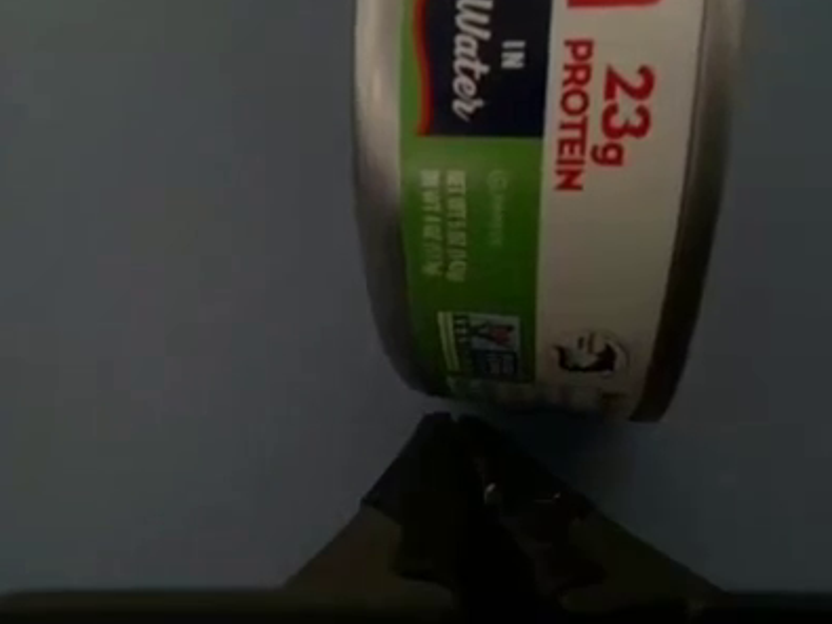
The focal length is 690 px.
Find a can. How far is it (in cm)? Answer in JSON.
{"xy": [548, 57], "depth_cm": 6.7}
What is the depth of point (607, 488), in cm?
10.7
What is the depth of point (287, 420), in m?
0.120
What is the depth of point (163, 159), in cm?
17.4
